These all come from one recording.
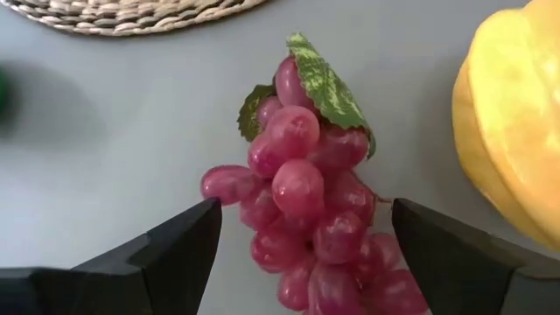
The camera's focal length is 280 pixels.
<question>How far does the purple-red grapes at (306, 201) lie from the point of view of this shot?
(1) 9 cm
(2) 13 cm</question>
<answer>1</answer>
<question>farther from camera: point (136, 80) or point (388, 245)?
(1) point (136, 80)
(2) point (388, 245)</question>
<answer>1</answer>
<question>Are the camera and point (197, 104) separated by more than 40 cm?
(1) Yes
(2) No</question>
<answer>2</answer>
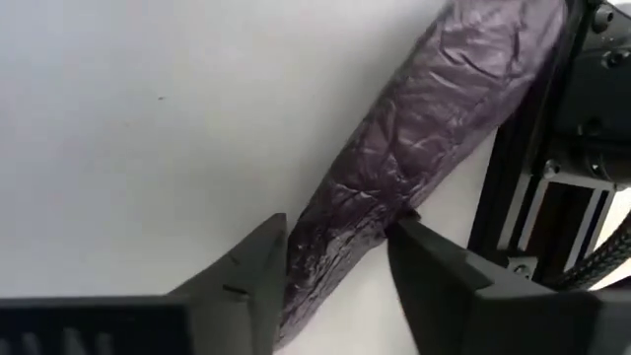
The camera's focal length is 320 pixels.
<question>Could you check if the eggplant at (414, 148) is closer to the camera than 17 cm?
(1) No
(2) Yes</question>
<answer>2</answer>
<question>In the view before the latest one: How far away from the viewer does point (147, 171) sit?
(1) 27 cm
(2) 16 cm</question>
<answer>2</answer>
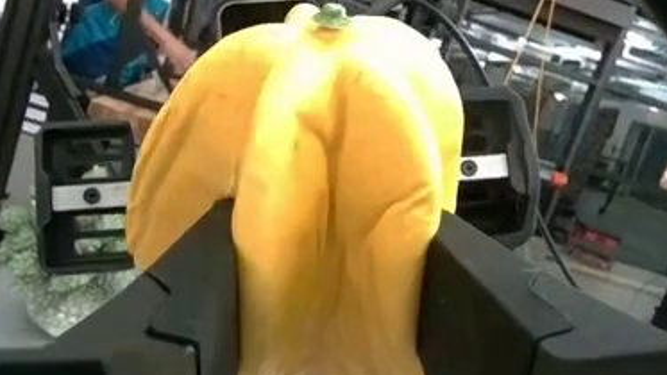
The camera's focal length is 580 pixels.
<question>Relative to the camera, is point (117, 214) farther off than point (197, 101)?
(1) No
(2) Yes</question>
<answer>2</answer>
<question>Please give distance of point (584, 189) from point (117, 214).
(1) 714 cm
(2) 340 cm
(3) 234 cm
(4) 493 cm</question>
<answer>4</answer>
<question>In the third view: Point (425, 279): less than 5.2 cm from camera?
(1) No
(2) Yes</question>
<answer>1</answer>
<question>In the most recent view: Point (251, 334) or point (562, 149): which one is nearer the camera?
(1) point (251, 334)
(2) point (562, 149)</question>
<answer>1</answer>
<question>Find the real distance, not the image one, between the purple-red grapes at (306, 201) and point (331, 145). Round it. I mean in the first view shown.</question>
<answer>2 cm.</answer>
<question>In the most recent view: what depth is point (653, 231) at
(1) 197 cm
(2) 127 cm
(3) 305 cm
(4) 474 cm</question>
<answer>4</answer>
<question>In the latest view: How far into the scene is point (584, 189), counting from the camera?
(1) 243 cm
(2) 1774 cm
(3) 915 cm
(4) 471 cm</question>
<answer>4</answer>
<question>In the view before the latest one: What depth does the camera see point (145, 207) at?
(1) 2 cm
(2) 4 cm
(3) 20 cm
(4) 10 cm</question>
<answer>4</answer>
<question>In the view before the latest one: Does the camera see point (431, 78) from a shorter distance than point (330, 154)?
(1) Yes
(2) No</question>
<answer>1</answer>
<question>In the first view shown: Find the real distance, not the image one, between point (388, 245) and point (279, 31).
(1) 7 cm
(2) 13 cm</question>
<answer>2</answer>
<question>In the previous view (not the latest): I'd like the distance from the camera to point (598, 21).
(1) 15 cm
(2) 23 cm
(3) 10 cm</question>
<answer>3</answer>
